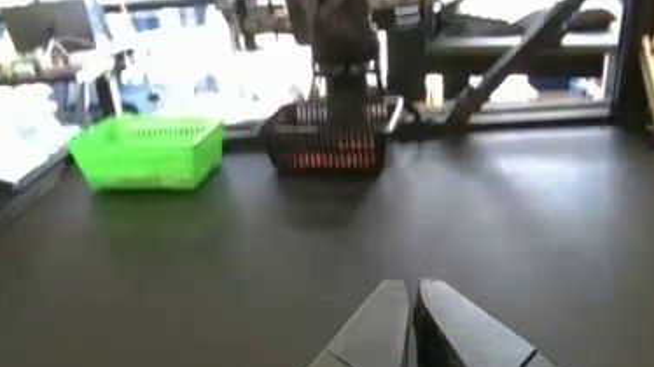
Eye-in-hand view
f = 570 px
How far off is the surface at (128, 245) from the surface at (607, 48) in m? Return JSON.
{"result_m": 0.781}

What depth does the camera see the surface at (165, 184) at in m? Return JSON.
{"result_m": 0.631}

Camera distance of the surface at (607, 48) in m? Return JSON.
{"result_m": 0.895}

how far apart the surface at (193, 247) and the surface at (569, 46)
(Unit: m) Return JSON.
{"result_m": 0.703}

In this picture, how far from the camera is the surface at (569, 46) in m? Return JSON.
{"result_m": 0.903}

i need the depth for the surface at (193, 247)
(Unit: m) Return JSON.
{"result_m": 0.498}

